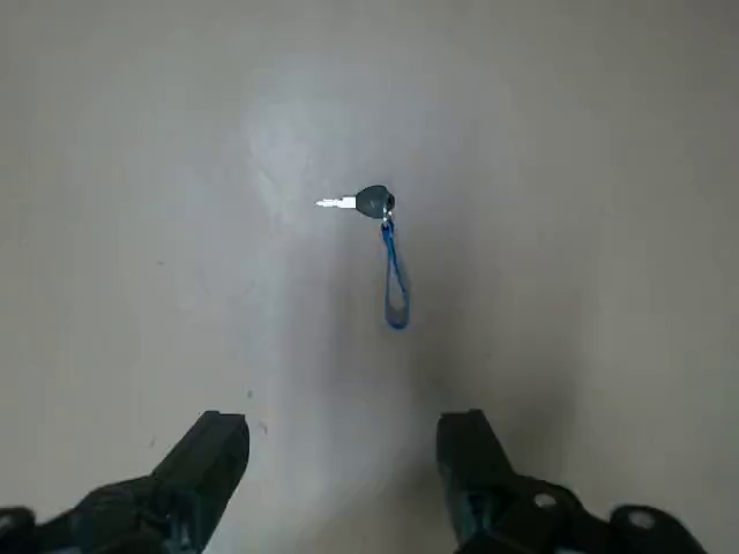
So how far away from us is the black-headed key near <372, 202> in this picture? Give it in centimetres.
38.1 centimetres

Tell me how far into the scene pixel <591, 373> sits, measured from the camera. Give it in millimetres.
417 millimetres

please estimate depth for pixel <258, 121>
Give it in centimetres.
36.8 centimetres

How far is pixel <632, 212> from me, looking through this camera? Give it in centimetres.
39.7 centimetres

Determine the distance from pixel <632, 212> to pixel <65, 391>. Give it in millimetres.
528 millimetres

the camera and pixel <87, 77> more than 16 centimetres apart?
Yes

